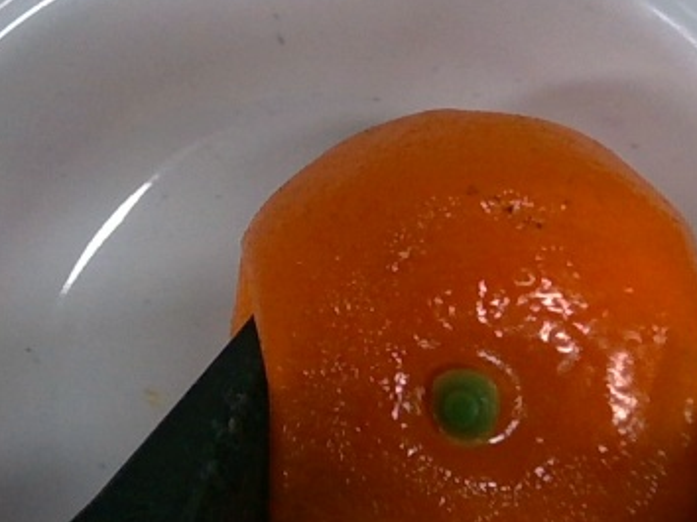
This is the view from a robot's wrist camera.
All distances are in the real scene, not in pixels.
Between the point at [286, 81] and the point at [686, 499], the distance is 3.8 in.
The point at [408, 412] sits 3.2 in from the camera.
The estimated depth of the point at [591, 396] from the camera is 3.1 in.
